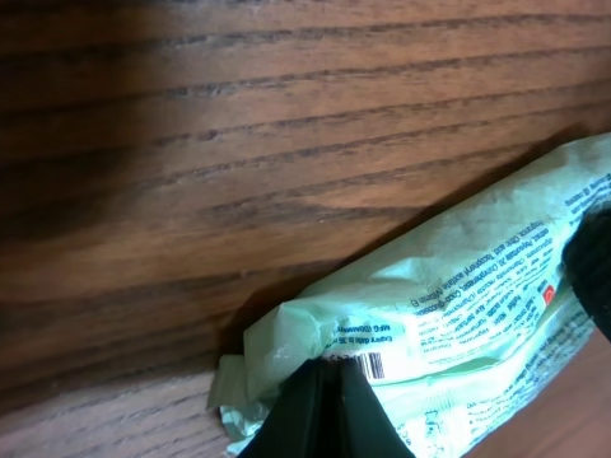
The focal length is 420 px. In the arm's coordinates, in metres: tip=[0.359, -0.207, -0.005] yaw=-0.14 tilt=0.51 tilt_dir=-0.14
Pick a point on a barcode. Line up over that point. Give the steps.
Barcode: at (368, 360)
Where the gripper would land: (305, 353)
Gap right in the picture ≈ 0.007 m
Gap up in the picture ≈ 0.008 m
Picture right, in the arm's axes = (cos(yaw), sin(yaw)) = (cos(-0.14), sin(-0.14)) = (0.990, -0.140)
Picture up, in the arm's axes = (-sin(yaw), cos(yaw)) = (0.140, 0.990)
Move = gap right × picture right + gap up × picture up = 0.007 × (0.990, -0.140) + 0.008 × (0.140, 0.990) = (0.008, 0.007) m
Goal = tip + move = (0.359, -0.207) + (0.008, 0.007) = (0.367, -0.200) m
Distance to move = √(0.008² + 0.007²) = 0.011 m
Lined up to begin with (within 0.02 m)? 0.011 < 0.02, so yes
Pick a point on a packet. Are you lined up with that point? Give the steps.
Packet: at (453, 313)
Where the gripper would land: (305, 353)
Gap right in the picture ≈ 0.026 m
Gap up in the picture ≈ 0.015 m
Picture right, in the arm's axes = (cos(yaw), sin(yaw)) = (cos(-0.14), sin(-0.14)) = (0.990, -0.140)
Picture up, in the arm's axes = (-sin(yaw), cos(yaw)) = (0.140, 0.990)
Move = gap right × picture right + gap up × picture up = 0.026 × (0.990, -0.140) + 0.015 × (0.140, 0.990) = (0.028, 0.011) m
Goal = tip + move = (0.359, -0.207) + (0.028, 0.011) = (0.387, -0.196) m
Distance to move = √(0.028² + 0.011²) = 0.030 m
Lined up (within 0.02 m)? 0.030 ≥ 0.02, so no
